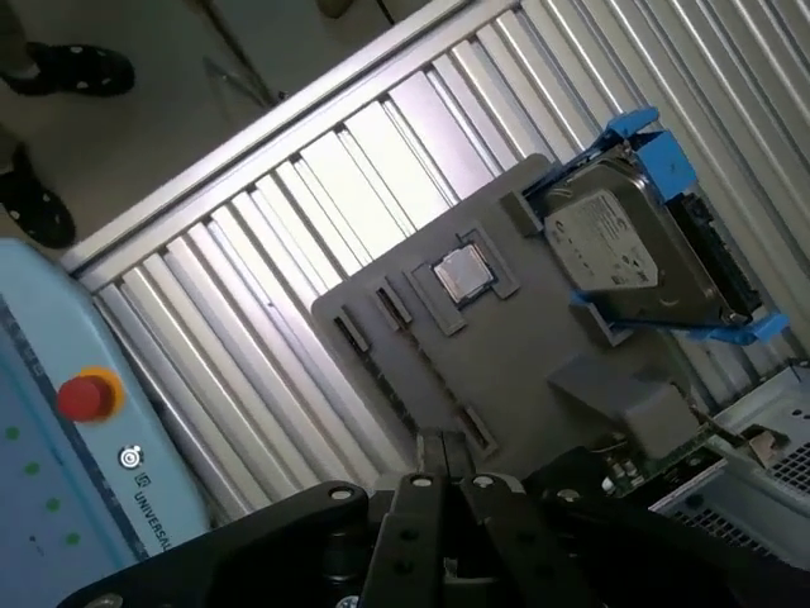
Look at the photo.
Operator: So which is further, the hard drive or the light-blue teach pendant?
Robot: The light-blue teach pendant, it's more distant.
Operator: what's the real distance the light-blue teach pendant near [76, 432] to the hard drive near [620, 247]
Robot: Approximately 0.369 metres.
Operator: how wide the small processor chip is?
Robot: 0.035 metres, roughly.
